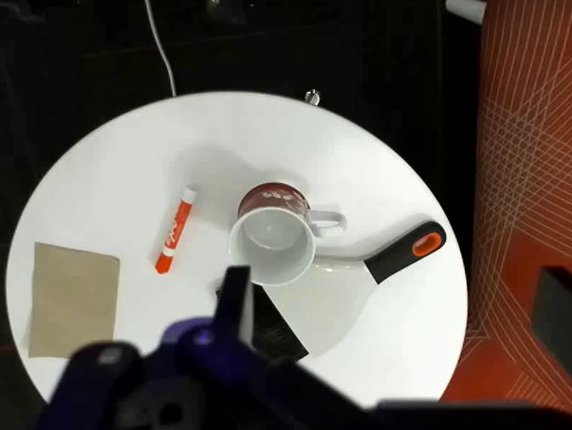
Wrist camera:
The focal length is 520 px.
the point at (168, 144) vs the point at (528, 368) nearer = point at (168, 144)
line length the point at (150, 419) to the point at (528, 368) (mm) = 1173
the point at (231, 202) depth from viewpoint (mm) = 643
